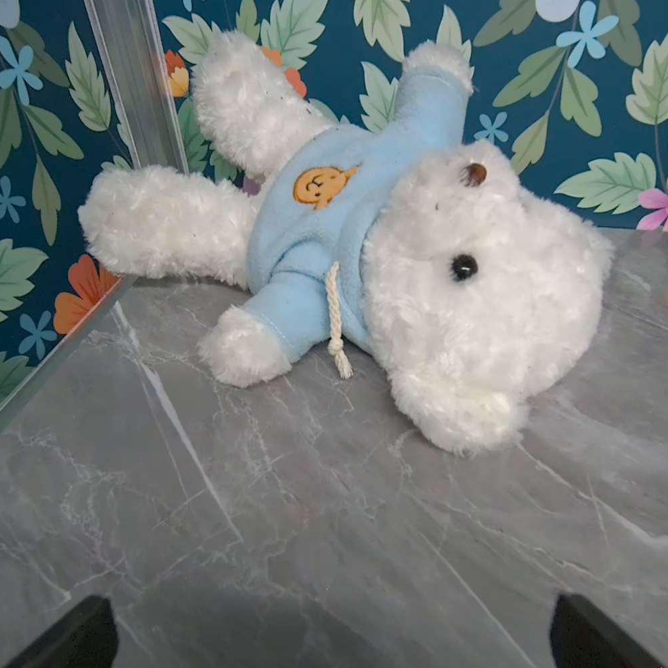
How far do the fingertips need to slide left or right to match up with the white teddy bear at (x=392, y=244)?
Looks like 23 millimeters right.
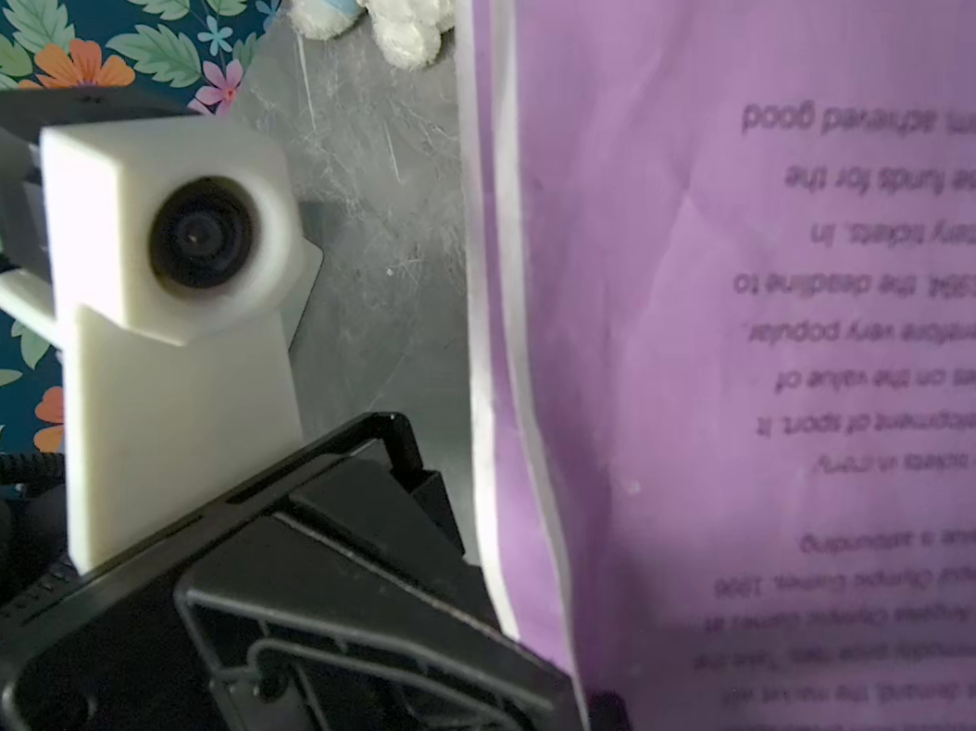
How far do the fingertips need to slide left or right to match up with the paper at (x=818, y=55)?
Looks like 27 millimeters right.
